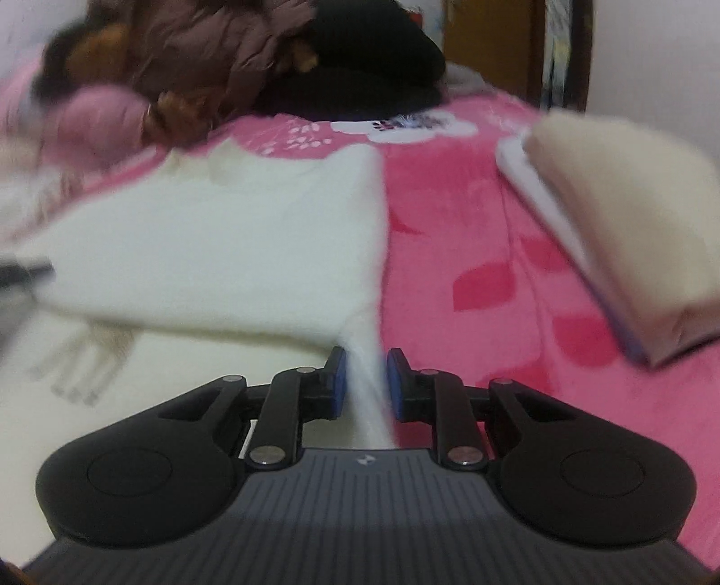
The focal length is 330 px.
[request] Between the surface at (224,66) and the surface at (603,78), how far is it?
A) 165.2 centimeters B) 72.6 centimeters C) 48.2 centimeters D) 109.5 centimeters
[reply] A) 165.2 centimeters
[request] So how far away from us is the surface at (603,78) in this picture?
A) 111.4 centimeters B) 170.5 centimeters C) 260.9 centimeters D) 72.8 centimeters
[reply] A) 111.4 centimeters
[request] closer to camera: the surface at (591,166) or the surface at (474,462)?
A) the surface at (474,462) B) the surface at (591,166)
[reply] A) the surface at (474,462)
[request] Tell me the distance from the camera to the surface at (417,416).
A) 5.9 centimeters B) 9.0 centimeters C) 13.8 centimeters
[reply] B) 9.0 centimeters
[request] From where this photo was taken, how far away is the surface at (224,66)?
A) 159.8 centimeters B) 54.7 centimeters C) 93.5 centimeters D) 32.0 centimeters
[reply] B) 54.7 centimeters
